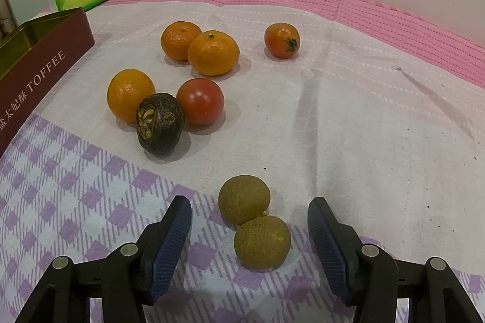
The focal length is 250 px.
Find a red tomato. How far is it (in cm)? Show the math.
Pixel: (200, 101)
Edges: (192, 79), (211, 125)
Size in pixels = √((211 - 192)² + (125 - 79)²) = 50 px
Physical size ≈ 3.1 cm
Distance = focal length × physical size / size in pixels = 250 × 3.1 / 50 = 15.5 cm
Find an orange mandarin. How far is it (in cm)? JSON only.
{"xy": [130, 95], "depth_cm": 14.4}
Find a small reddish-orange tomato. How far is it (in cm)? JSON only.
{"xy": [282, 39], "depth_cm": 19.4}
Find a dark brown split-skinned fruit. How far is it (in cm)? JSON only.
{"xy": [160, 123], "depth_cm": 12.8}
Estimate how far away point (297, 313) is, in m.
0.089
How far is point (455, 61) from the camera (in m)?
0.239
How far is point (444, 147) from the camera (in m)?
0.145
